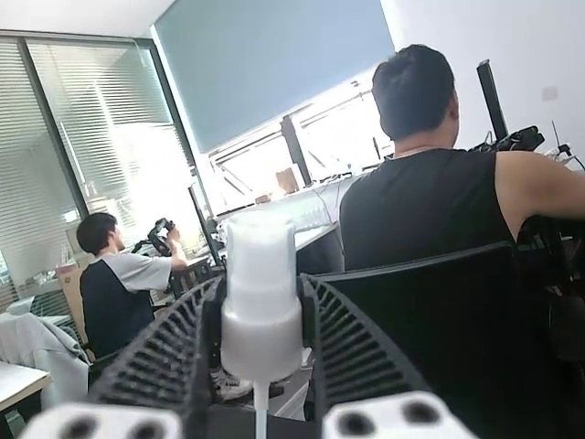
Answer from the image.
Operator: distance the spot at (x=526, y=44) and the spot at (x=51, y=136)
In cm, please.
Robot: around 274 cm
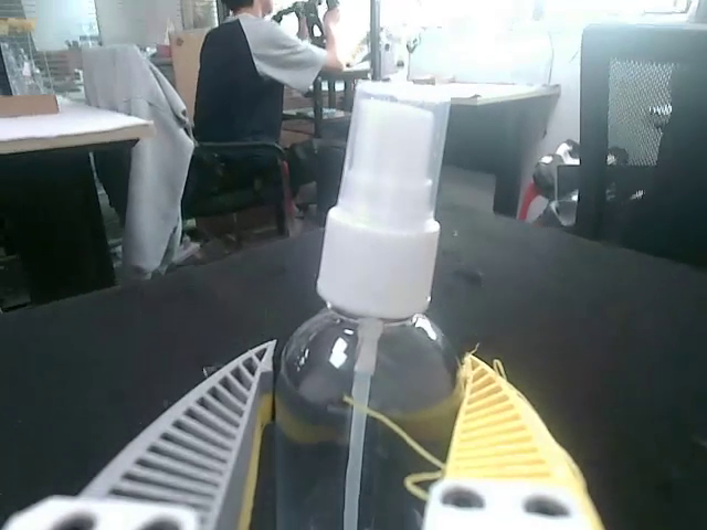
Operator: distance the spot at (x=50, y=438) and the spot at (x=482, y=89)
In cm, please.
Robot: around 233 cm
